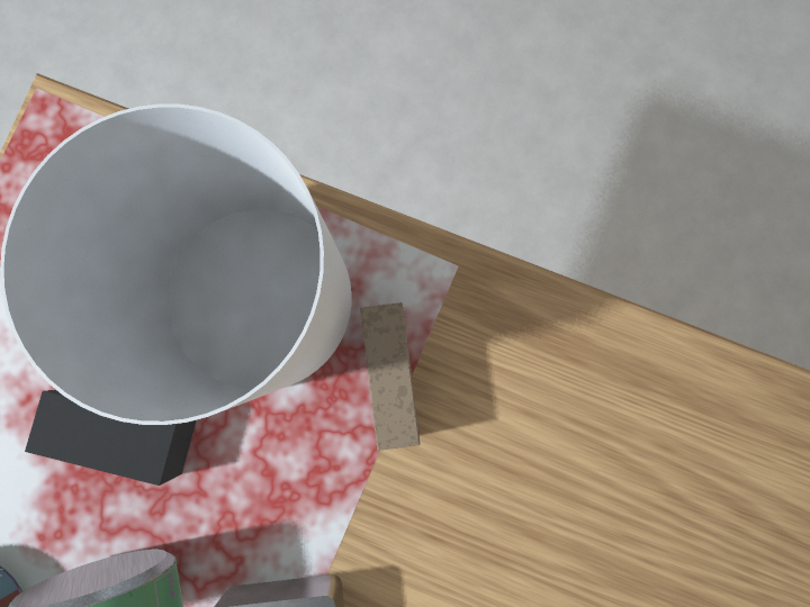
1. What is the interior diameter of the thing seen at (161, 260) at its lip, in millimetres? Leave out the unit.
125
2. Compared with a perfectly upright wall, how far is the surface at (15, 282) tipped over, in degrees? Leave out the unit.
1
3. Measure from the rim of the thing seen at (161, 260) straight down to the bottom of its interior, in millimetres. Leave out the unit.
148
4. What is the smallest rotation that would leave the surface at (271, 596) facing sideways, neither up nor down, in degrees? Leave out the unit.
1
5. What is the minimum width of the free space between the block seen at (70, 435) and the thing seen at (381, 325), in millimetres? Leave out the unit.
115
